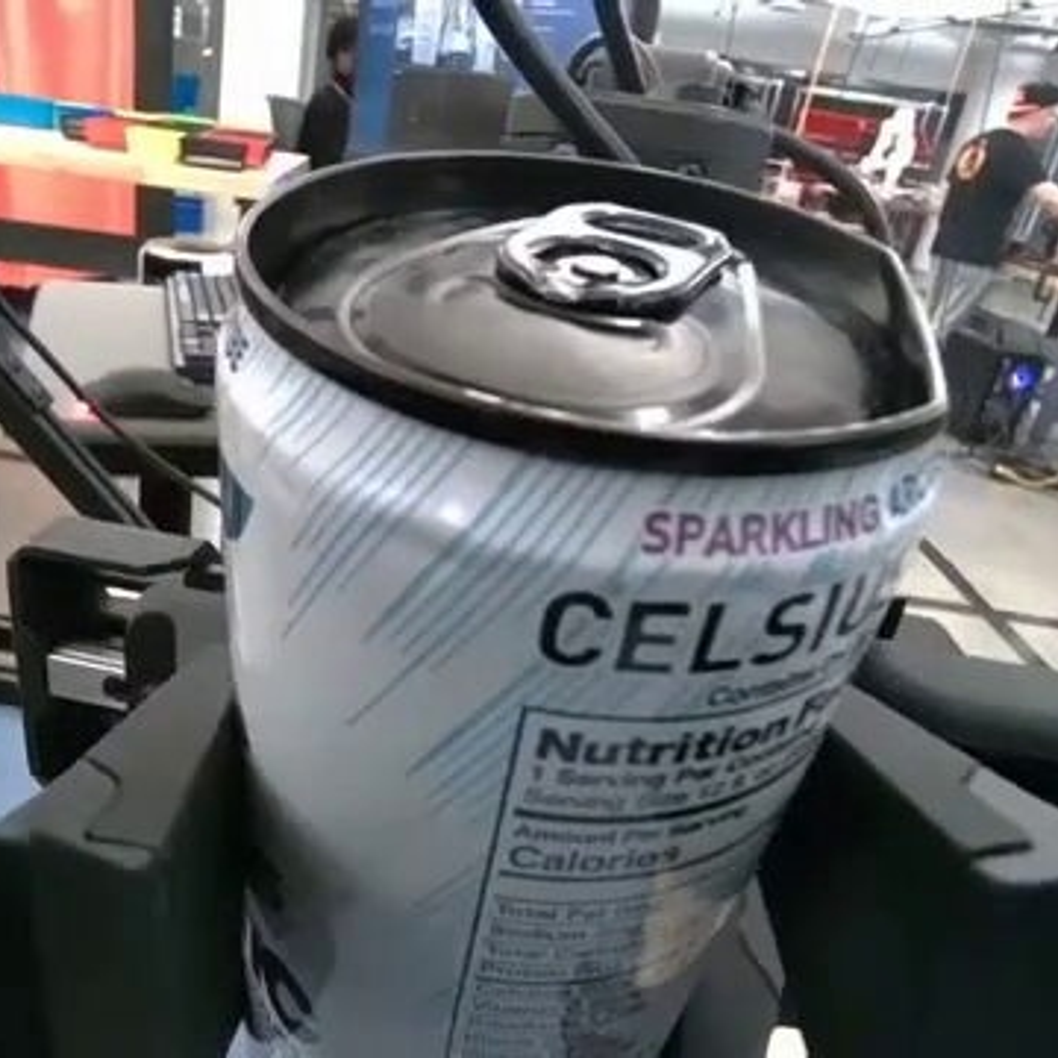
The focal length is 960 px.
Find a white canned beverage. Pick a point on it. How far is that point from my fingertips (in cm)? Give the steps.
Where the fingertips would meet: pixel (514, 697), depth ≈ 10.9 cm
White canned beverage: pixel (501, 321), depth ≈ 7.0 cm
Ahead = object depth − fingertip depth = 7.0 − 10.9 = -3.9 cm
Right of the fingertips ≈ -0.5 cm
Down from the fingertips ≈ -3.4 cm
Straight-line distance = √(ahead² + right² + down²) = √((-3.9)² + (-0.5)² + (-3.4)²) = 5.2 cm
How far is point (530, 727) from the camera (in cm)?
6.4
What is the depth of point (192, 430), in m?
0.874
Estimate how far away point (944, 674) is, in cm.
16.3
